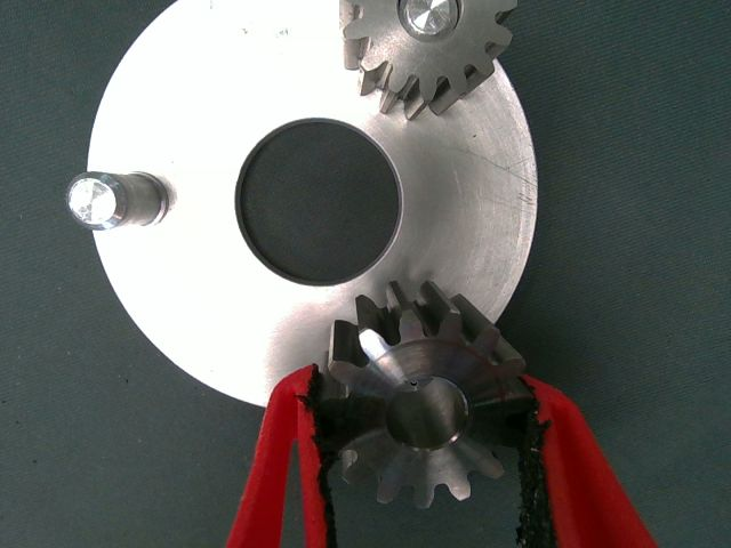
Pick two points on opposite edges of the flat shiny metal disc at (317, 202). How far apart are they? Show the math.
Actual span ≈ 10.8 cm
Edge pixels: (173, 202), (535, 202)
Span in the image = 535 − 173 = 362 px
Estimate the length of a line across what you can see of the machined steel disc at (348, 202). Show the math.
Actual span ≈ 10.9 cm
Edge pixels: (170, 202), (535, 202)
Span in the image = 535 − 170 = 365 px
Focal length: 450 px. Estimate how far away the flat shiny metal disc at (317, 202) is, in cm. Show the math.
Distance from the camera = focal length × actual span ÷ span in the image = 450 × 10.8 ÷ 362 = 13.4 cm
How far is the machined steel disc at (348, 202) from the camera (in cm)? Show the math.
Distance from the camera = focal length × actual span ÷ span in the image = 450 × 10.9 ÷ 365 = 13.4 cm
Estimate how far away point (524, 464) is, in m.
0.081
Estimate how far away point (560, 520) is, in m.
0.067
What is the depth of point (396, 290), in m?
0.116
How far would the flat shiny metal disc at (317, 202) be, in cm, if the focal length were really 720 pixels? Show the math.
Distance from the camera = focal length × actual span ÷ span in the image = 720 × 10.8 ÷ 362 = 21.5 cm
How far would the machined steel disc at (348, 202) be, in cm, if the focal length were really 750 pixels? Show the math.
Distance from the camera = focal length × actual span ÷ span in the image = 750 × 10.9 ÷ 365 = 22.4 cm
